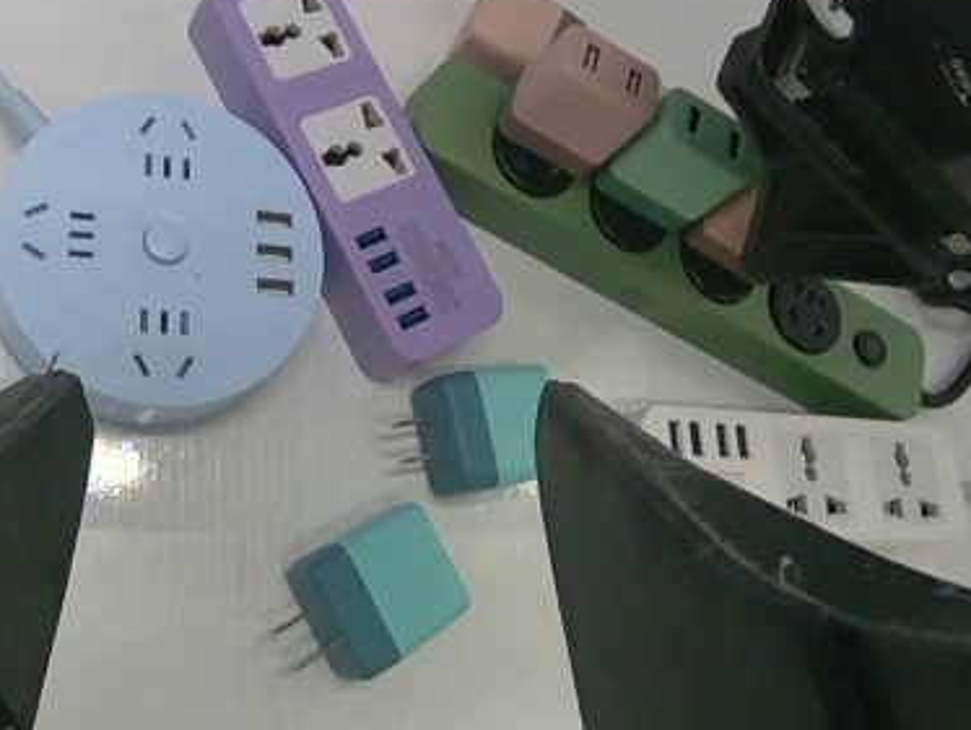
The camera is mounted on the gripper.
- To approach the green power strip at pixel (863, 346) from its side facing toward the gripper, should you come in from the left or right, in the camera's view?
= left
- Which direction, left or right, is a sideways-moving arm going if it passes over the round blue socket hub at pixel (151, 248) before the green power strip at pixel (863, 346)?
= right
